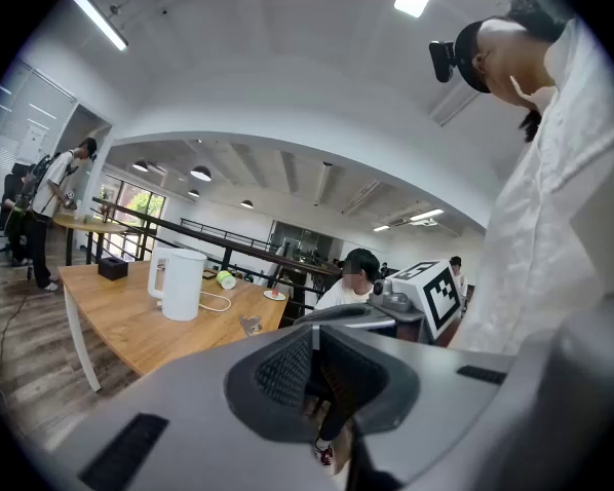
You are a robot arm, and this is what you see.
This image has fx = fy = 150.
Point (x=234, y=258) vs point (x=403, y=176), which is nearer the lens? Tell me briefly. That would be point (x=403, y=176).
Determine whether point (x=343, y=294) is positioned at a distance of less than 0.46 metres from the camera. Yes or no? no
Which of these is closer to the viewer: point (x=248, y=117) or point (x=299, y=239)? Tell me briefly. Point (x=248, y=117) is nearer the lens.
